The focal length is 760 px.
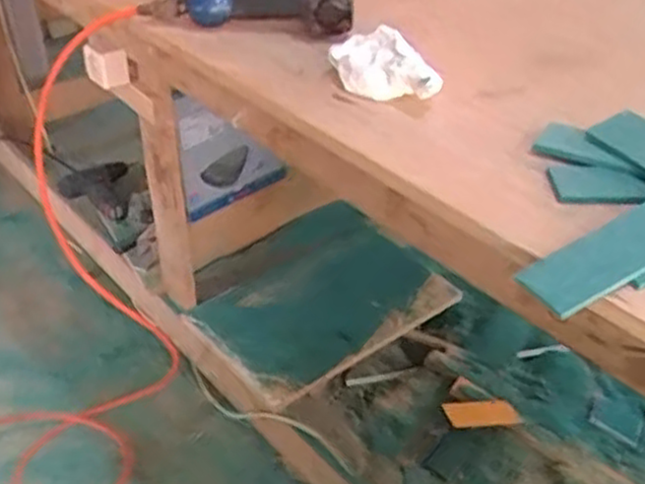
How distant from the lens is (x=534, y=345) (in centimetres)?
146.5

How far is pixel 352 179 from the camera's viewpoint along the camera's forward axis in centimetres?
81.1

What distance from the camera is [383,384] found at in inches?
57.96

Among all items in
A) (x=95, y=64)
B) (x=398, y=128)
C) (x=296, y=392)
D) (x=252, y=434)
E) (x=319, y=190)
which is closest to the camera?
(x=398, y=128)

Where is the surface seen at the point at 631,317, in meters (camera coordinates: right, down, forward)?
(0.215, 0.053, 0.529)

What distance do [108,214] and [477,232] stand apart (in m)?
1.185

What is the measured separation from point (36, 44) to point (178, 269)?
1.151m

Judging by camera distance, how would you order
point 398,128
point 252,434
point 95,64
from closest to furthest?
point 398,128 < point 95,64 < point 252,434

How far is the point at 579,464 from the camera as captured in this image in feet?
4.296

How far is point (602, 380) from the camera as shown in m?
1.455

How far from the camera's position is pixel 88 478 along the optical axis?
4.404 feet

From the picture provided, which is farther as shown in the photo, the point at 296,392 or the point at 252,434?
the point at 252,434

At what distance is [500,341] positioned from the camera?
4.961 ft

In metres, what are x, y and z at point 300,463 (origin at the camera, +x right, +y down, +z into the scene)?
(-0.035, 0.363, 1.227)

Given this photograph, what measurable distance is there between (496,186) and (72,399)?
1.096m

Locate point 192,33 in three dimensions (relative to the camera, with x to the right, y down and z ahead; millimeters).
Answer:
(-158, -253, 930)

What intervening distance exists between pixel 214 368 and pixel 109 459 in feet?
0.835

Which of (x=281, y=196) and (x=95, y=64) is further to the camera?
(x=281, y=196)

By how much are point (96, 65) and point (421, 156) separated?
2.105 ft

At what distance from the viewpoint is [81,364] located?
153.8 cm

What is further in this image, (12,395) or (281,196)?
(281,196)

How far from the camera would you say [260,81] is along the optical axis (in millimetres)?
831

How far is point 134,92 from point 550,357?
90.9cm
